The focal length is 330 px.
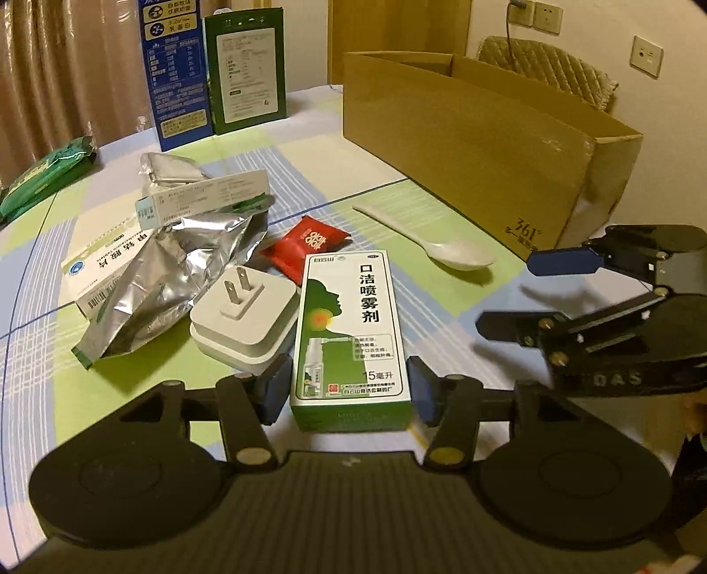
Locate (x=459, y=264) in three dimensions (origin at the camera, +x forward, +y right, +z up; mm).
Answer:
(240, 82, 14)

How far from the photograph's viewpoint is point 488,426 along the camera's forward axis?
0.162 metres

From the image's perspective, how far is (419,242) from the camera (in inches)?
10.96

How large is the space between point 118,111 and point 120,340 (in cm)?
138.9

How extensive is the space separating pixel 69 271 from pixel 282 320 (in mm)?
208

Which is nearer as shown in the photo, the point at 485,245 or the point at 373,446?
the point at 373,446

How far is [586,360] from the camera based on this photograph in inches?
4.30

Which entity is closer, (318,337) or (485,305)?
(318,337)

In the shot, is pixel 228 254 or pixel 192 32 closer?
pixel 228 254

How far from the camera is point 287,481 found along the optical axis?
0.175ft

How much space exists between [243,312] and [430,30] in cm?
93.3

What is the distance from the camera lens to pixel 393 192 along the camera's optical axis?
34.0cm

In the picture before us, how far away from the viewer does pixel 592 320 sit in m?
0.114

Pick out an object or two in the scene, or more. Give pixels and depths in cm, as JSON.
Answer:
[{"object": "red sachet", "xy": [306, 243], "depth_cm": 24.9}, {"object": "open cardboard box", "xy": [477, 146], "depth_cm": 25.7}, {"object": "white plug adapter", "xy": [243, 318], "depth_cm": 18.4}]

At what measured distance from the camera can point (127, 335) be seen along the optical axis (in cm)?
16.6

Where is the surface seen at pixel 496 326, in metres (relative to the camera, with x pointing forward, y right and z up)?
(0.159, 0.075, -0.023)

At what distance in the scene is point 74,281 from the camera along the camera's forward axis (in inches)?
7.94

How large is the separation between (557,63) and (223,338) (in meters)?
0.919
